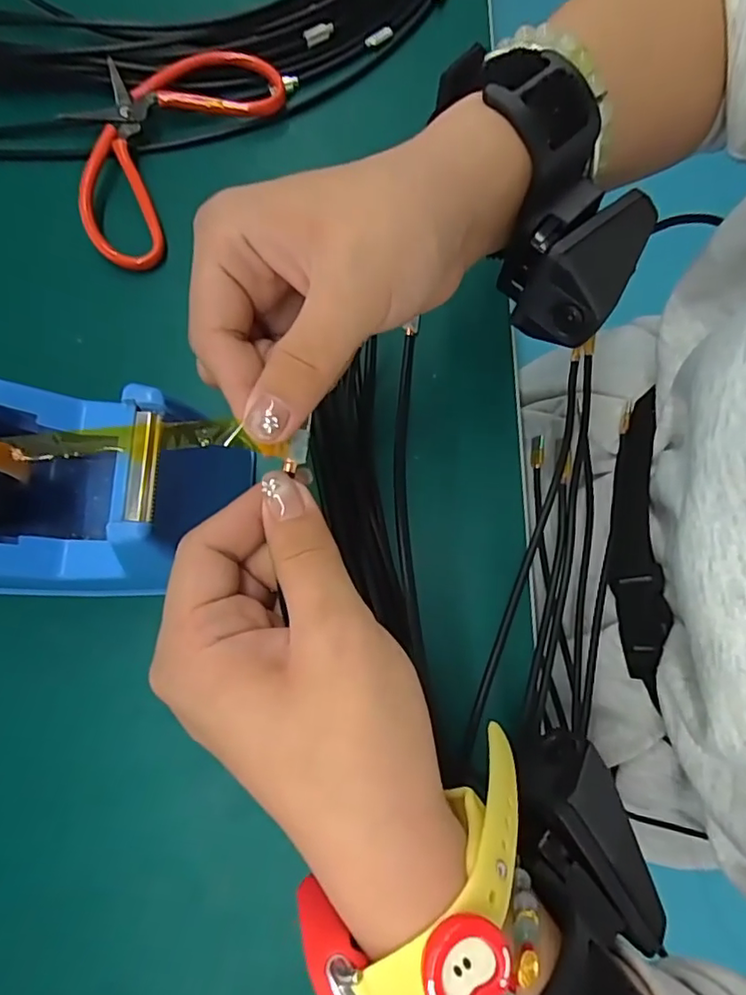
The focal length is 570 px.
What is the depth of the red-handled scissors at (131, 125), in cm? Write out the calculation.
Opposite edges: (261, 58), (103, 258)
Actual span parallel to the image plane ≈ 13.5 cm
Apparent span = √((261 - 103)² + (258 - 58)²) = 255 px
Distance = focal length · actual span / apparent span = 570 · 13.5 / 255 = 30.2 cm
